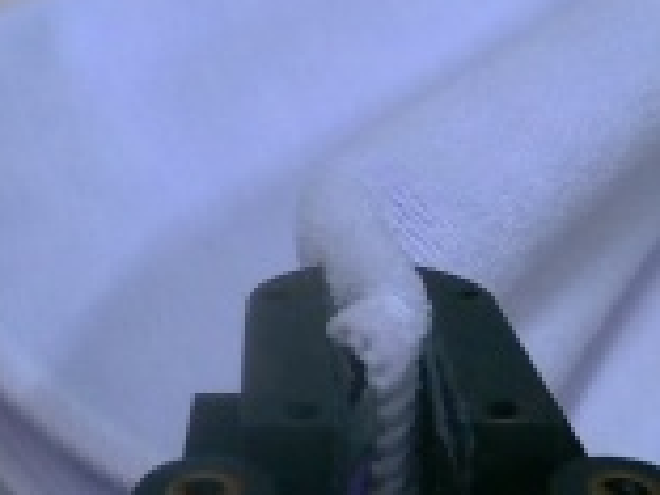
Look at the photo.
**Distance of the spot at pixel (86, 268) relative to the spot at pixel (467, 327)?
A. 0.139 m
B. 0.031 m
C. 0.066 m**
A

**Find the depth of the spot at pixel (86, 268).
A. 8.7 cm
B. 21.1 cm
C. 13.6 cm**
B

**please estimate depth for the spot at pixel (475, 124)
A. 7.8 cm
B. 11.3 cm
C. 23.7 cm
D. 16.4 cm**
D

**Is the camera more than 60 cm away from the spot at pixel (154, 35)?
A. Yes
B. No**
B

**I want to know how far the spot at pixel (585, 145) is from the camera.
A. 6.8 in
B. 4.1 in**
A

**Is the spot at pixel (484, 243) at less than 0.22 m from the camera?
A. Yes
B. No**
A

